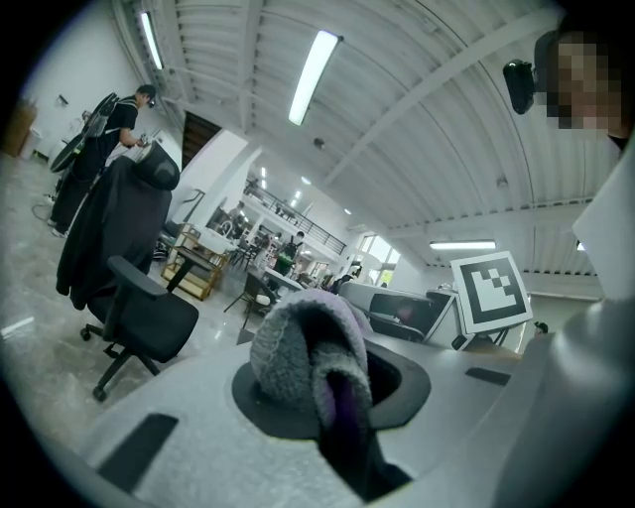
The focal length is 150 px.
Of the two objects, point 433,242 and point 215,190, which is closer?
point 215,190

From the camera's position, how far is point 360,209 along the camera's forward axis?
323.2cm

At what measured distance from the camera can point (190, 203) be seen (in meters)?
2.302

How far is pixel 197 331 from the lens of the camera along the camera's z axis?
1.130m

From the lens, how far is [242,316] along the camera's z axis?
77.49 inches

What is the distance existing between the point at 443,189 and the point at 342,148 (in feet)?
5.423

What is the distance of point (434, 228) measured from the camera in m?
2.435

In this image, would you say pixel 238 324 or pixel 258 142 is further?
pixel 258 142

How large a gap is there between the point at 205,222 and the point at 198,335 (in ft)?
6.316

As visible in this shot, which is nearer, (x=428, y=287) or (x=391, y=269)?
(x=428, y=287)

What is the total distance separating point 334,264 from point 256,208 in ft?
10.869

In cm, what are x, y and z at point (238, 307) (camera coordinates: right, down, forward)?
(-135.5, 83.8, 213.4)

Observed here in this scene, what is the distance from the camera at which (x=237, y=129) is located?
2.195m

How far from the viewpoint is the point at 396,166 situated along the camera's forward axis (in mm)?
1903

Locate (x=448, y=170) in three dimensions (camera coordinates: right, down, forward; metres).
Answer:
(1.618, -1.095, 1.452)

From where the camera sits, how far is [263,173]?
15.635ft

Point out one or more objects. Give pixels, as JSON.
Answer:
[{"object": "cloth", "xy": [293, 342]}]

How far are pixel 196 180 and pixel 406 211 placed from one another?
4283 mm
